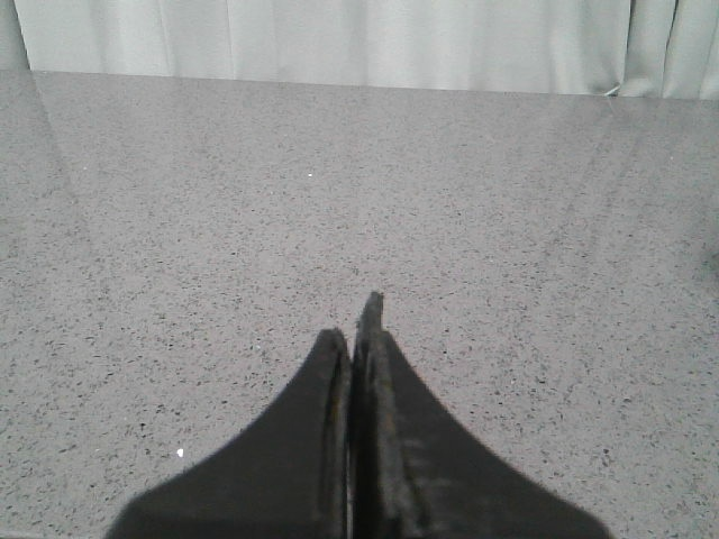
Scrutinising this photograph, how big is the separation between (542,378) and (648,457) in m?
0.066

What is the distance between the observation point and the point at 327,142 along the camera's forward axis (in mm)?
607

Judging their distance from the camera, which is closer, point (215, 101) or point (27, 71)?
point (215, 101)

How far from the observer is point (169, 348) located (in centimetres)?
34.0

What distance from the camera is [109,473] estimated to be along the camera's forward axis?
27.0 cm

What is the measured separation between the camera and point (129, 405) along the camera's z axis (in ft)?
0.997

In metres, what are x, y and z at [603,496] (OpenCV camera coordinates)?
(0.116, 0.121, 0.266)

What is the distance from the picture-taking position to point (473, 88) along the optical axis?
0.765 metres

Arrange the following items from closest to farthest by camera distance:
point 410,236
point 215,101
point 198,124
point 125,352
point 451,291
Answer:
point 125,352 < point 451,291 < point 410,236 < point 198,124 < point 215,101

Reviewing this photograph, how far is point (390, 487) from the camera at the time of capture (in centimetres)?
6.9

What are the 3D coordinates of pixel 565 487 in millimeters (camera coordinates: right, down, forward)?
(99, 118, 269)

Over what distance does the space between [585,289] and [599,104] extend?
414mm

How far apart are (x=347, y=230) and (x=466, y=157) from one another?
19.3 centimetres

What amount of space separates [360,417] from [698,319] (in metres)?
0.354

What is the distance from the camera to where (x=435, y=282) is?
1.317 feet

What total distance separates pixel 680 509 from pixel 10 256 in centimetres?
45.6

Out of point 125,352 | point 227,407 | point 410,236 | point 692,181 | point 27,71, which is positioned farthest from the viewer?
point 27,71

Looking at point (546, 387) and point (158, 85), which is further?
point (158, 85)

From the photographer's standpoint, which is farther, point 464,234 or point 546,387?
point 464,234

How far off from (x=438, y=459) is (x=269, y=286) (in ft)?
1.081

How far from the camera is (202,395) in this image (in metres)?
0.310

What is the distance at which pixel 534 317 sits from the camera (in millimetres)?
372

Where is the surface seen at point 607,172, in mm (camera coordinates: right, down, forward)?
(249, -73, 559)
